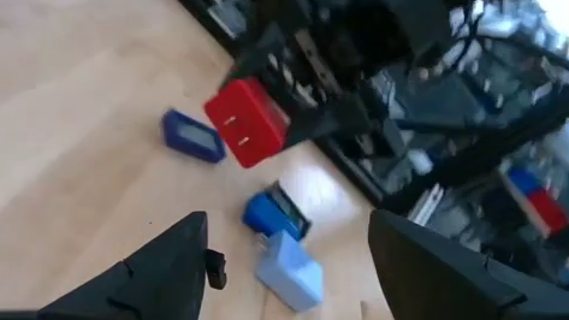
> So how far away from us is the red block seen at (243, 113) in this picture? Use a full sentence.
Looking through the camera, the red block seen at (243, 113) is about 21.5 centimetres away.
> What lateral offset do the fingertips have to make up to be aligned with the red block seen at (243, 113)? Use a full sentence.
To be in line with the red block seen at (243, 113), the fingertips should slide 1.5 centimetres to the left.
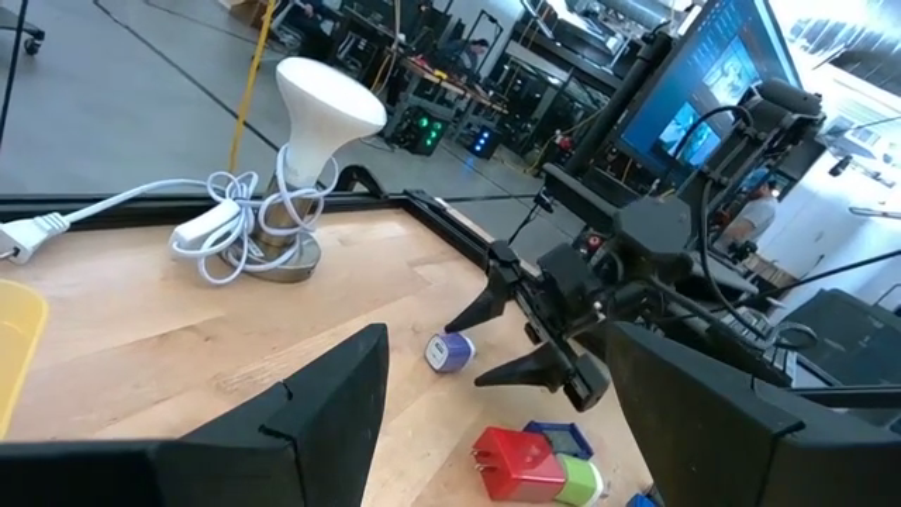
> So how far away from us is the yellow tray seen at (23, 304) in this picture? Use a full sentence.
Looking through the camera, the yellow tray seen at (23, 304) is about 18.6 centimetres away.
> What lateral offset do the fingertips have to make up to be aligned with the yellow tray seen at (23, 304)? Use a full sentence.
To be in line with the yellow tray seen at (23, 304), the fingertips should slide 18.8 centimetres to the left.
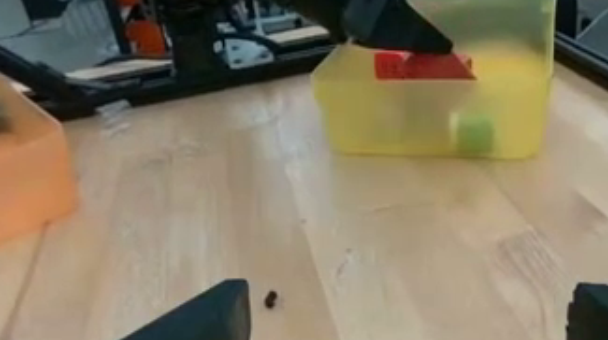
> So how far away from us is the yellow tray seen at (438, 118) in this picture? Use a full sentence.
Looking through the camera, the yellow tray seen at (438, 118) is about 46.2 centimetres away.
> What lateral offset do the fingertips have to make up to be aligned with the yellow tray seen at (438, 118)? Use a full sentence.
To be in line with the yellow tray seen at (438, 118), the fingertips should slide 5.8 centimetres to the right.
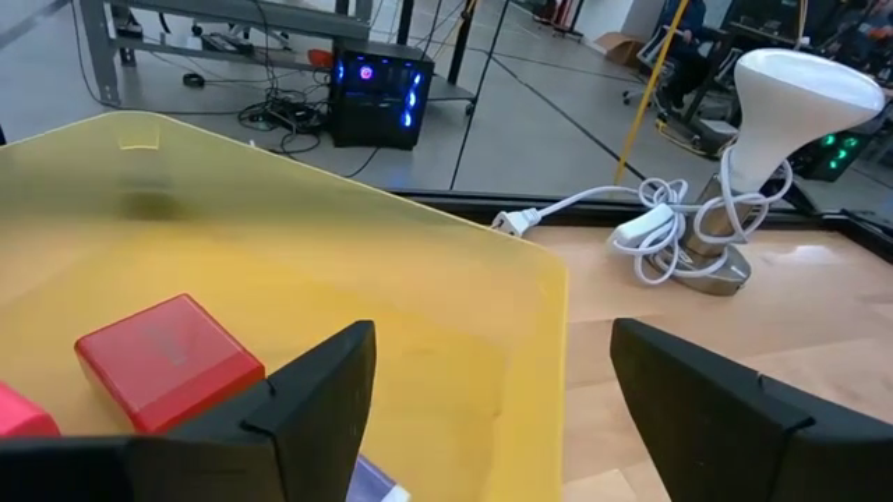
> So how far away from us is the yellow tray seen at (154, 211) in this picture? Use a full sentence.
Looking through the camera, the yellow tray seen at (154, 211) is about 26.7 centimetres away.
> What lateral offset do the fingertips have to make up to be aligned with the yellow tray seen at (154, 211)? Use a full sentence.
To be in line with the yellow tray seen at (154, 211), the fingertips should slide 18.7 centimetres to the left.
